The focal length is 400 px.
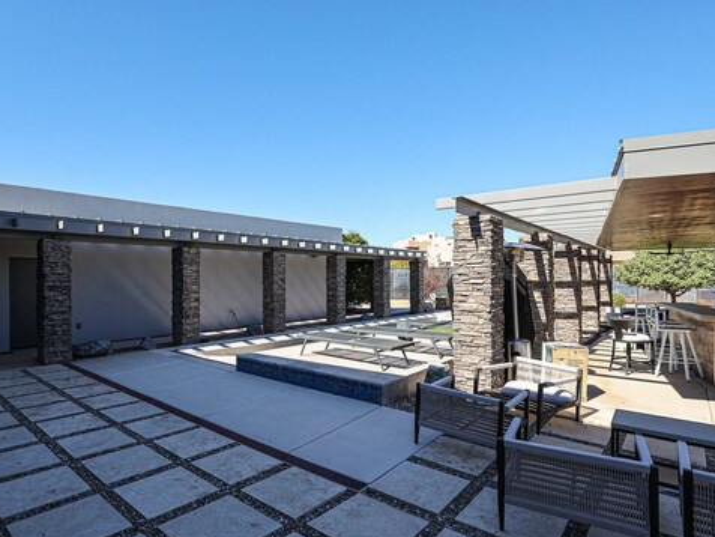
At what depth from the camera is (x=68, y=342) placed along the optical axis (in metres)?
9.66

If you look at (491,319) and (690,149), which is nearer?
(690,149)

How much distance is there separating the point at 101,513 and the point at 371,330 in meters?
7.85

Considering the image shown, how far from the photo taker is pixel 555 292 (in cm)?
1220

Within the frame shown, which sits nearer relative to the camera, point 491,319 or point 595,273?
point 491,319

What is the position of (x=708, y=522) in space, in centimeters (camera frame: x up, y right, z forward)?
(-164, 222, 278)

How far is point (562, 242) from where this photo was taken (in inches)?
508

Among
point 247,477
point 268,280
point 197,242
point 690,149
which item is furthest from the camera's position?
point 268,280

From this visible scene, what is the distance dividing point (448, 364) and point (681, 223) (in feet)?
23.5

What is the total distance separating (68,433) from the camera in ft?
16.2

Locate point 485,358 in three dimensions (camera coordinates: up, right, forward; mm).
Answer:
(-1542, 2105, 6999)

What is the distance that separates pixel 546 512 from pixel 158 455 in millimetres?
4025

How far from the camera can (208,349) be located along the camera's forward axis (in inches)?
449

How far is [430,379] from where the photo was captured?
790cm

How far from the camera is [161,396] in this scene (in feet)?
22.2

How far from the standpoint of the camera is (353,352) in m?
10.6

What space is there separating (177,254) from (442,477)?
10894 mm

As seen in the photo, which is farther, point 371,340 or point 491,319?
point 371,340

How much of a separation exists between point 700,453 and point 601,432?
94cm

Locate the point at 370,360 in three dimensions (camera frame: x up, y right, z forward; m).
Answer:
(-2.17, 0.23, 9.38)

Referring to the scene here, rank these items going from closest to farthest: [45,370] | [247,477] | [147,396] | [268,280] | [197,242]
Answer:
[247,477] < [147,396] < [45,370] < [197,242] < [268,280]

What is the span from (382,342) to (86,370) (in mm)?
6979

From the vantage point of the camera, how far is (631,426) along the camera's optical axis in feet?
13.6
